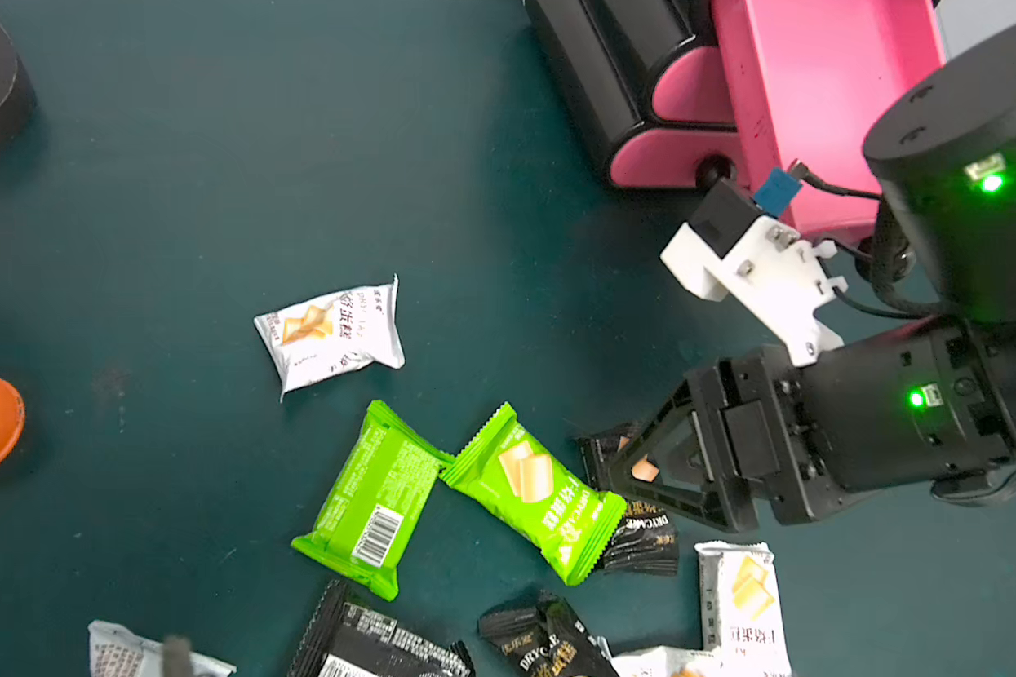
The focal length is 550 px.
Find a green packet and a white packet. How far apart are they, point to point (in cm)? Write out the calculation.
Green packet: at (507, 471), depth ≈ 28.5 cm
White packet: at (327, 335), depth ≈ 28.3 cm
Offset across the image ≈ 11.3 cm
Depth offset = 28.5 - 28.3 = 0.2 cm
Straight-line distance = √(offset across the image² + depth offset²) = √(11.3² + 0.2²) = 11.3 cm
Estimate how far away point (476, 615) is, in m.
0.269
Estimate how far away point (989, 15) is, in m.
0.514
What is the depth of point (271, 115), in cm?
35.6
